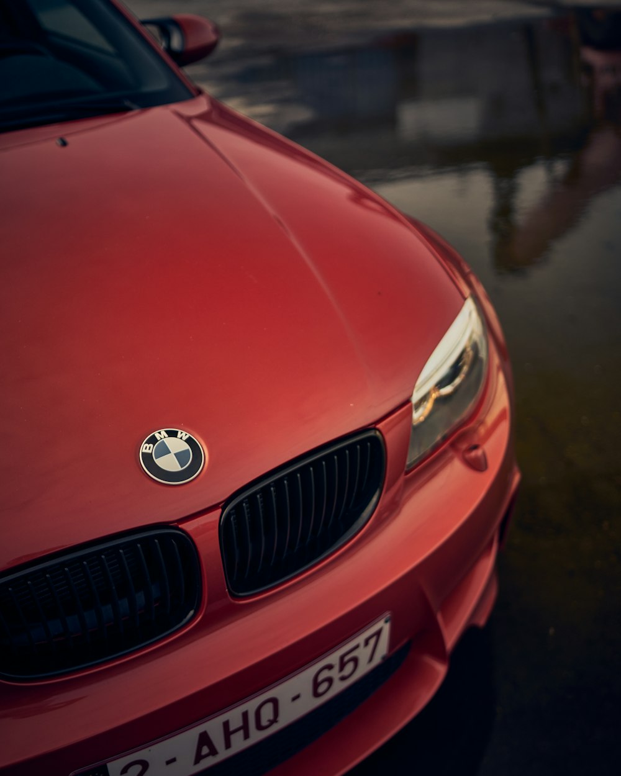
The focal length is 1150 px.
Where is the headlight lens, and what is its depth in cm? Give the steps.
Pixel: (448, 382)
Opposite edges: (410, 467), (475, 306)
Apparent size = √((475 − 410)² + (467 − 306)²) = 174 px
Physical size ≈ 26.8 cm
Distance from the camera = focal length × physical size / apparent size = 1150 × 26.8 / 174 = 177.1 cm
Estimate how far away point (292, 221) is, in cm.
189.4
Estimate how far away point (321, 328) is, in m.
1.688
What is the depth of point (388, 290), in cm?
179.7
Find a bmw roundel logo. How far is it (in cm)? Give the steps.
Pixel: (171, 456)
Opposite edges: (140, 450), (204, 463)
Apparent size = √((204 − 140)² + (463 − 450)²) = 65 px
Physical size ≈ 8.5 cm
Distance from the camera = focal length × physical size / apparent size = 1150 × 8.5 / 65 = 150.4 cm
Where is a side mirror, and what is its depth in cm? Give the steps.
Pixel: (185, 36)
Opposite edges: (142, 23), (217, 43)
Apparent size = √((217 − 142)² + (43 − 23)²) = 78 px
Physical size ≈ 18.9 cm
Distance from the camera = focal length × physical size / apparent size = 1150 × 18.9 / 78 = 278.7 cm
